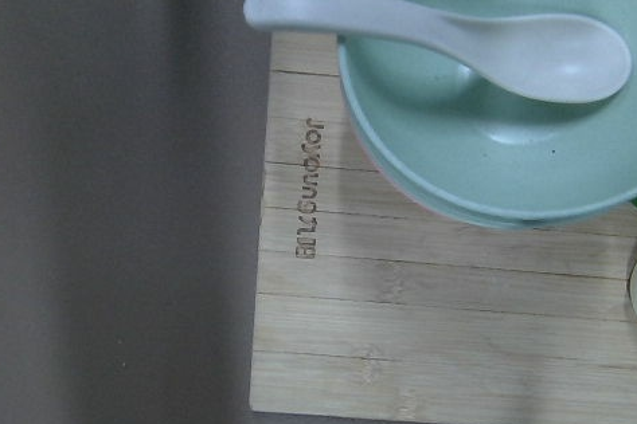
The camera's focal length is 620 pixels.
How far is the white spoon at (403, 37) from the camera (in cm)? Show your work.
True size ~ 15.0 cm
Edge pixels: (245, 17), (630, 66)
Size in pixels = sqrt((630 - 245)**2 + (66 - 17)**2) = 388 px
Depth = focal length * true size / size in pixels = 620 * 15.0 / 388 = 24.0 cm
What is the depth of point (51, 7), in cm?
31.2
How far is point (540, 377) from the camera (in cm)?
33.1
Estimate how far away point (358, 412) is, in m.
0.330
